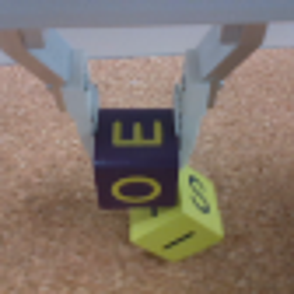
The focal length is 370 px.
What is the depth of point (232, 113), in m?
0.30
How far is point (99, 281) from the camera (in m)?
0.19
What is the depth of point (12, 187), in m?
0.22
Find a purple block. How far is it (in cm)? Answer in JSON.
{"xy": [134, 152], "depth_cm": 16.4}
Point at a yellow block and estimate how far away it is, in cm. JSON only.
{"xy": [180, 232], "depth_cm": 18.2}
